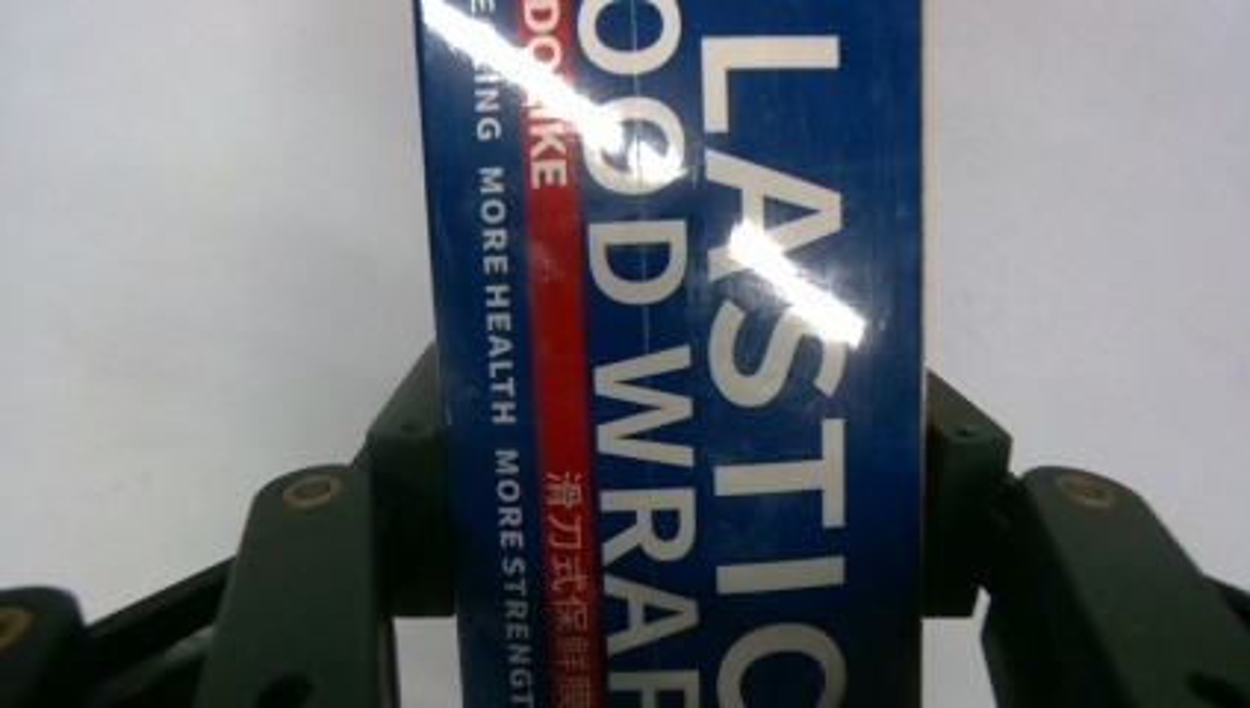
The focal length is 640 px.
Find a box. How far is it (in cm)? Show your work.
Location: (673, 140)
Endpoints: (440, 354), (921, 354)
Span in pixels = 921 − 440 = 481 px
True span ≈ 5.3 cm
Depth = focal length × true span ÷ span in pixels = 640 × 5.3 ÷ 481 = 7.1 cm
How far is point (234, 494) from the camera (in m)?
0.155
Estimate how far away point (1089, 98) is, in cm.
15.0
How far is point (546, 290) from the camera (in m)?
0.069
